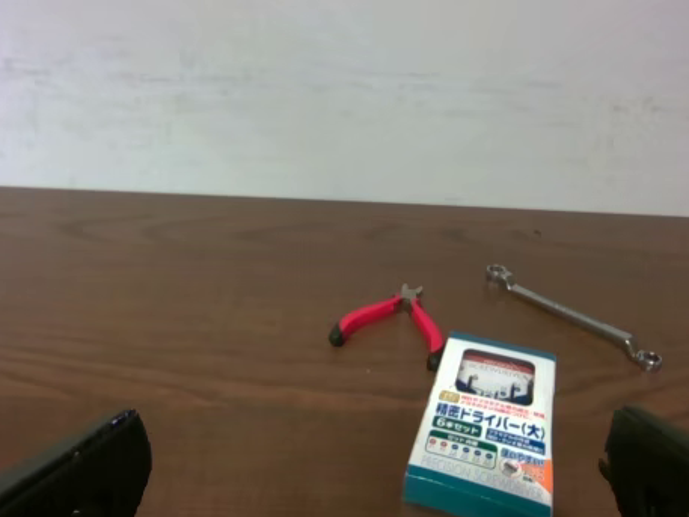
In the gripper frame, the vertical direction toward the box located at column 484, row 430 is down.
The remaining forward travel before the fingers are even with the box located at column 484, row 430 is 15 cm.
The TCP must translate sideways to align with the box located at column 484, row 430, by 7 cm to the right.
